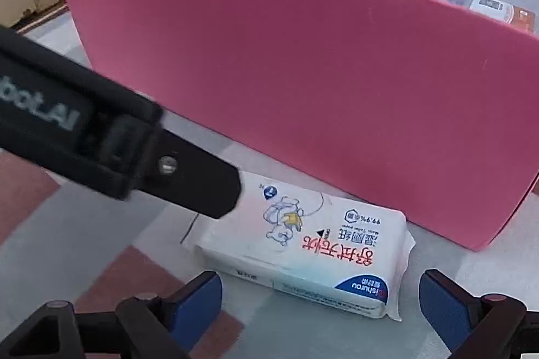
If a camera's view just spans the pink box @ (x=431, y=109), would the tissue pack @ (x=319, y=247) at that same distance fit inside it too?
Answer: yes
Which should you avoid if you want the smaller object, the tissue pack or the pink box @ (x=431, y=109)?
Answer: the pink box
